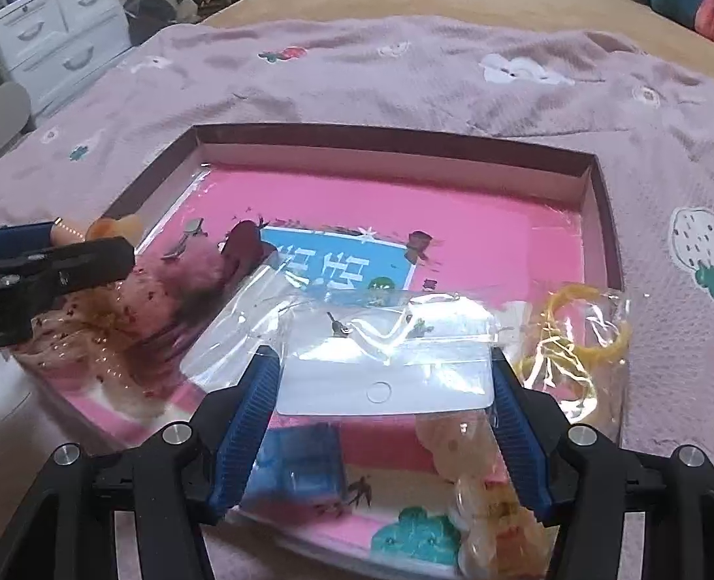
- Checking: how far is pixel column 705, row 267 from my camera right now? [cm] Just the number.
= 16.3
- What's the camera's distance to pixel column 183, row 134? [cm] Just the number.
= 28.4
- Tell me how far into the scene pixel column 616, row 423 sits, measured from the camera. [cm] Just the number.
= 11.0
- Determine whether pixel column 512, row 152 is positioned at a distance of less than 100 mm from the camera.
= no
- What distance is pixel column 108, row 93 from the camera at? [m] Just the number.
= 0.487
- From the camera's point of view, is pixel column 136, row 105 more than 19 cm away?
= yes
